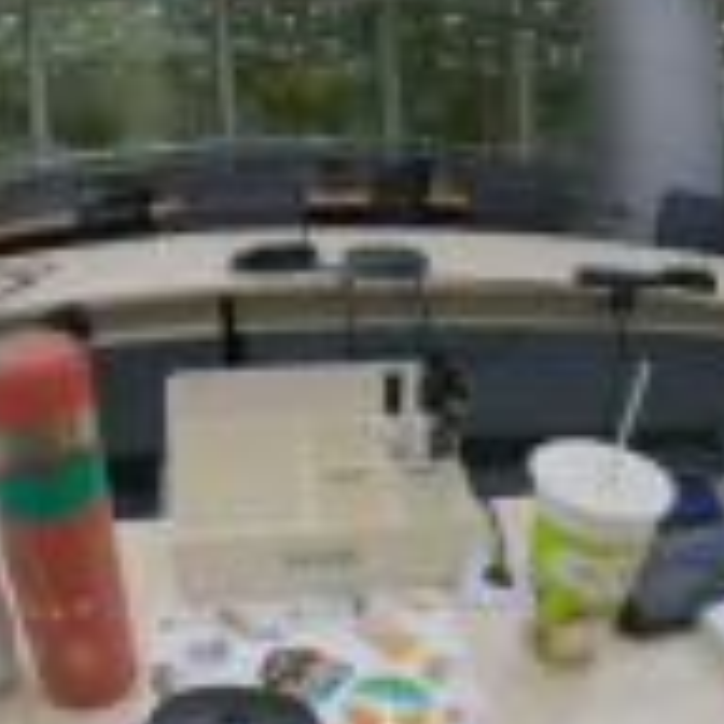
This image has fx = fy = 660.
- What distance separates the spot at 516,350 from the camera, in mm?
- 2315 millimeters
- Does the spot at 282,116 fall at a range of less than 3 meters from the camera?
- No
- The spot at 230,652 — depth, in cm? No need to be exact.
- 40 centimeters
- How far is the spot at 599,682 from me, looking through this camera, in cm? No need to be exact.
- 38 centimeters
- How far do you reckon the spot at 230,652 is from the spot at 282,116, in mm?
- 5080 millimeters
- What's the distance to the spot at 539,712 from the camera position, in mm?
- 357 millimeters
